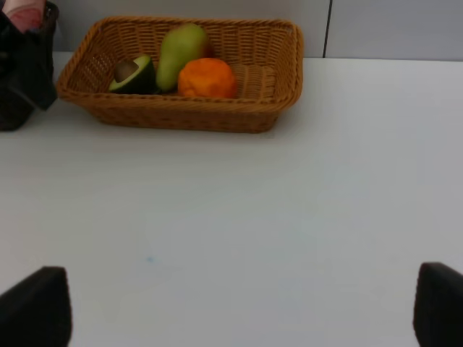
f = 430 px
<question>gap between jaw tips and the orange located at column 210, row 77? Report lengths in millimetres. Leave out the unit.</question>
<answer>440</answer>
